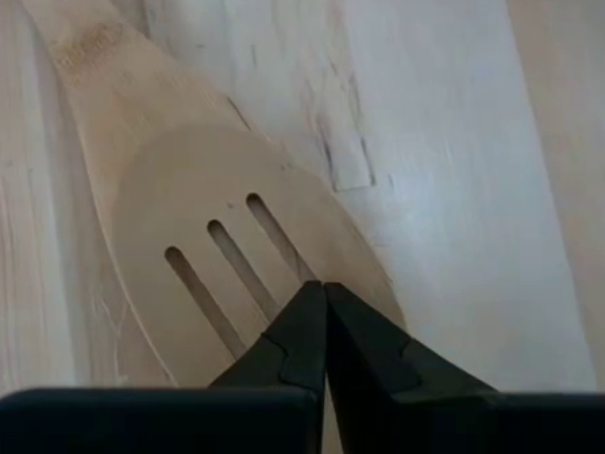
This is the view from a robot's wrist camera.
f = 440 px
Operator: how far away is the spot at (6, 385) from the camera in this shot
Robot: The z-distance from the camera to the spot at (6, 385) is 0.114 m.
Operator: Give me the range from the camera to the spot at (403, 50).
Robot: The spot at (403, 50) is at a depth of 0.118 m.
Operator: What's the range from the camera to the spot at (49, 369)?
Robot: The spot at (49, 369) is at a depth of 0.114 m.
Operator: the spot at (480, 89) further than 0.22 m from cam
Return a boolean.
Robot: False
Operator: How far off is the spot at (330, 169) from whoever took this picture?
Robot: The spot at (330, 169) is at a depth of 0.116 m.
Operator: The spot at (574, 326) is less than 0.06 m from camera, true? Return a boolean.
Robot: False
